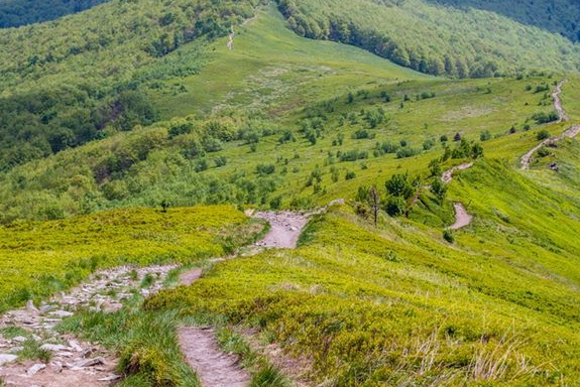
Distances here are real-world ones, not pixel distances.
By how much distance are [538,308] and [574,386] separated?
29.4m

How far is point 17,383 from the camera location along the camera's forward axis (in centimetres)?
1645

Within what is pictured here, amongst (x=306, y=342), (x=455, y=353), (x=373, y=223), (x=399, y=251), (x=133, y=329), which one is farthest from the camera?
(x=373, y=223)

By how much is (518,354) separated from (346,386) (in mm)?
4677

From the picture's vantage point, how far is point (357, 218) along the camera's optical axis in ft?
219

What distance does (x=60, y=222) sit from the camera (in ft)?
206

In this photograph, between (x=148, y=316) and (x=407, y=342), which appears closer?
(x=407, y=342)

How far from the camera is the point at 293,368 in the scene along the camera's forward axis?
16704 mm

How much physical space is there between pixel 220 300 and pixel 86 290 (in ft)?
30.6

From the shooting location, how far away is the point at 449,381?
1365 cm

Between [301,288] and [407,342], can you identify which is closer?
[407,342]

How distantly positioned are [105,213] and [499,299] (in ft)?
151

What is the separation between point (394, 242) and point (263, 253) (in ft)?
60.4

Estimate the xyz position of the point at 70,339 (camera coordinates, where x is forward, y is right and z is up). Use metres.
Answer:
(21.50, -7.68, -5.11)

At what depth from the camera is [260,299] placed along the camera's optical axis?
2424 cm

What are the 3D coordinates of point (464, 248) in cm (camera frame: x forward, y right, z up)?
(6682, 1957, -621)

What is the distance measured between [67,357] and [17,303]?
864cm

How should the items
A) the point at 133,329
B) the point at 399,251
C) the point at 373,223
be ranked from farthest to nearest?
the point at 373,223
the point at 399,251
the point at 133,329

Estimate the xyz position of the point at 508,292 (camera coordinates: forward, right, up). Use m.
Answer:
(44.23, 16.24, -7.40)

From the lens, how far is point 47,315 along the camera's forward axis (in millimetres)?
25349

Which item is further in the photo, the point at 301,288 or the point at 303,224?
the point at 303,224

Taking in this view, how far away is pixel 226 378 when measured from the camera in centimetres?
1740

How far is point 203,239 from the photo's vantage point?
2211 inches
